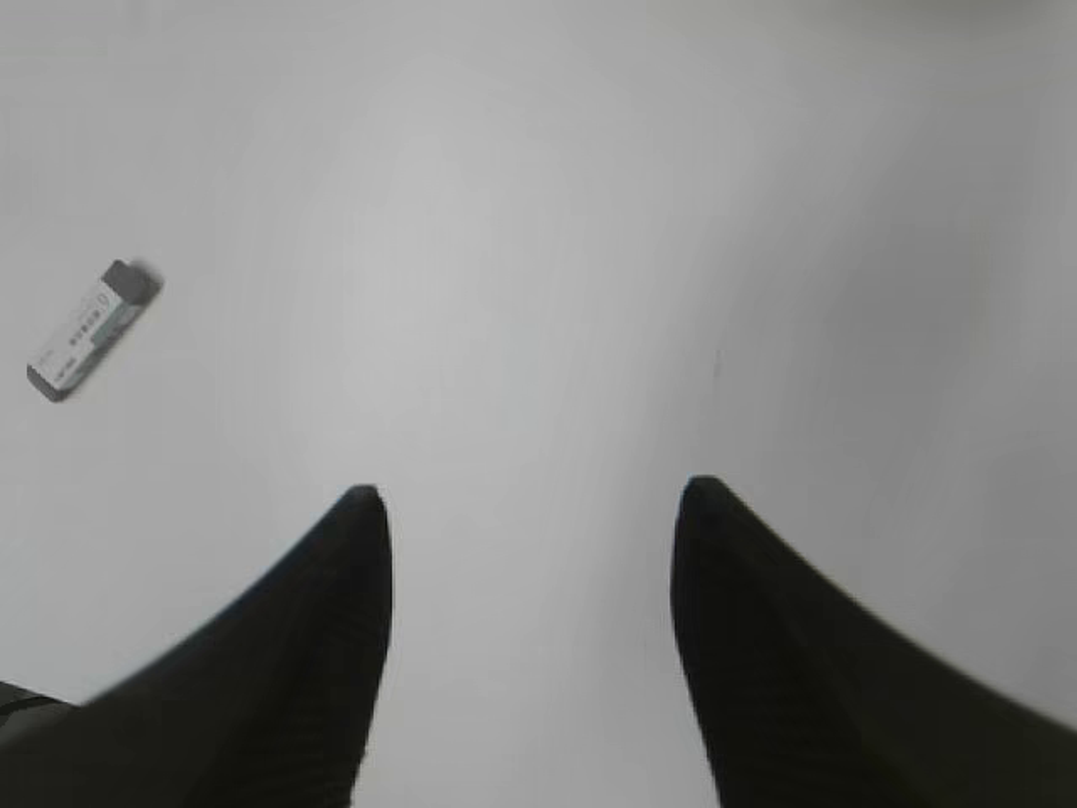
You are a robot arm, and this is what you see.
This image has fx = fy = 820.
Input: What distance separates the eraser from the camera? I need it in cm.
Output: 30.4 centimetres
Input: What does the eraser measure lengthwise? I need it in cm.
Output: 6.2 centimetres
